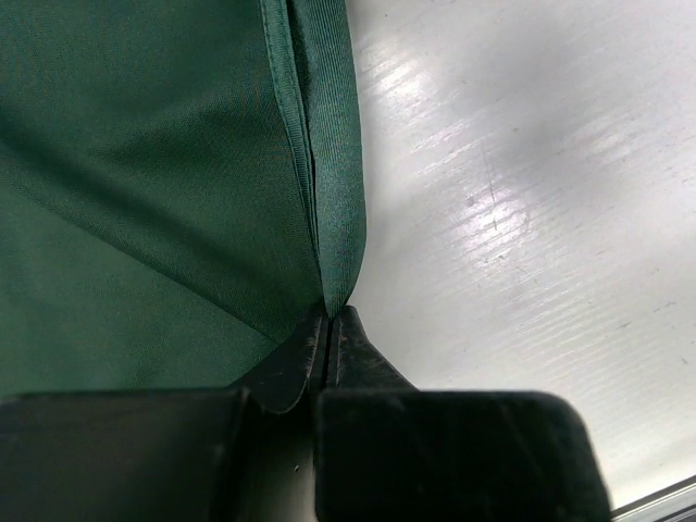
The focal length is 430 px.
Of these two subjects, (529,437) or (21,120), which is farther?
(21,120)

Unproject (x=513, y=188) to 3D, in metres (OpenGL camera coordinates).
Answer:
(0.054, 0.026, -0.141)

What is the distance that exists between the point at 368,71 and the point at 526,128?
54 millimetres

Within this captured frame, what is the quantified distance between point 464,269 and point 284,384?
89 millimetres

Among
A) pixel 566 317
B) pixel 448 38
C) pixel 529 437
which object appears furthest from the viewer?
pixel 566 317

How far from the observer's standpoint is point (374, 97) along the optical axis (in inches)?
5.31

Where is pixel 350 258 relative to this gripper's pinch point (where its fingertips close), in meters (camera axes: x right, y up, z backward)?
(0.006, 0.019, 0.005)

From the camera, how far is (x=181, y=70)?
0.132 m

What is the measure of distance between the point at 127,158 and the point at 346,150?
7.3 cm

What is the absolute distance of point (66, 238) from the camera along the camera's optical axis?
151 millimetres

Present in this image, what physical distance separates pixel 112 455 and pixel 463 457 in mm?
26

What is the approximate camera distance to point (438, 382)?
16.0 cm

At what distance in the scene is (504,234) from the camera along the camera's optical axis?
0.145 meters

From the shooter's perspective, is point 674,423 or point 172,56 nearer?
point 172,56

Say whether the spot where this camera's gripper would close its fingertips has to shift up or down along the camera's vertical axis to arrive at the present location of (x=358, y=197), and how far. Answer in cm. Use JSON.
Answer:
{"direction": "up", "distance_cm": 3.9}

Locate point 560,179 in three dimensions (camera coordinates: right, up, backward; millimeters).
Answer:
(70, 29, -140)

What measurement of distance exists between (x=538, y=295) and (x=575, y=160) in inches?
1.86

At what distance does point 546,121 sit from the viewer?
0.136 meters

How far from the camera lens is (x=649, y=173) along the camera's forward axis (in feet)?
0.457

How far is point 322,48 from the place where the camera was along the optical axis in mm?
128

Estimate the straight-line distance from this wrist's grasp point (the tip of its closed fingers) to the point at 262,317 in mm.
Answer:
27

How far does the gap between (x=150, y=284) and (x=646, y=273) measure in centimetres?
17.7

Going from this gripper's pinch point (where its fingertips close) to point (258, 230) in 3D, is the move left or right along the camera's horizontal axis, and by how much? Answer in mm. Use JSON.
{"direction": "left", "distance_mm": 26}

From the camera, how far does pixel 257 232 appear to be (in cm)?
14.5

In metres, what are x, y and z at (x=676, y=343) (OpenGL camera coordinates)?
(0.119, -0.028, -0.154)

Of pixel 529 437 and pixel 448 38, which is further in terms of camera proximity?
pixel 448 38

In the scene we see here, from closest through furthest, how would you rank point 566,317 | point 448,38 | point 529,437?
point 529,437 → point 448,38 → point 566,317
